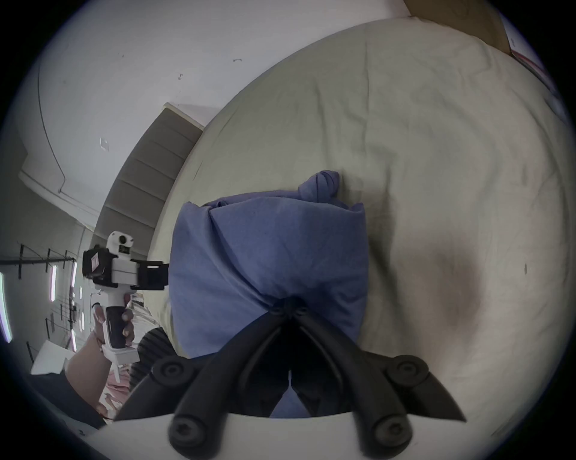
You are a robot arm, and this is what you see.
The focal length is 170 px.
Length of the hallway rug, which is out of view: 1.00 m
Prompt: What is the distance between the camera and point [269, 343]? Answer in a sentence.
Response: The camera is 6.5 cm from point [269, 343].

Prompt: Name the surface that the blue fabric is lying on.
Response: A bed with a pale sheet

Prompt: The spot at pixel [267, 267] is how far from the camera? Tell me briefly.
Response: Looks like 10.5 cm.

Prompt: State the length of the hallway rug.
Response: 1.00 m

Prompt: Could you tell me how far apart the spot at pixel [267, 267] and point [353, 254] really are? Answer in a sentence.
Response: It's about 5.3 cm.

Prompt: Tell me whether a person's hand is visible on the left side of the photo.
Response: Yes, a hand is visible on the left, holding a device.

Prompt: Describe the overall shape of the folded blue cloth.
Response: Roughly rectangular

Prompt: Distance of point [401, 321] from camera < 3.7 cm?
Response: No

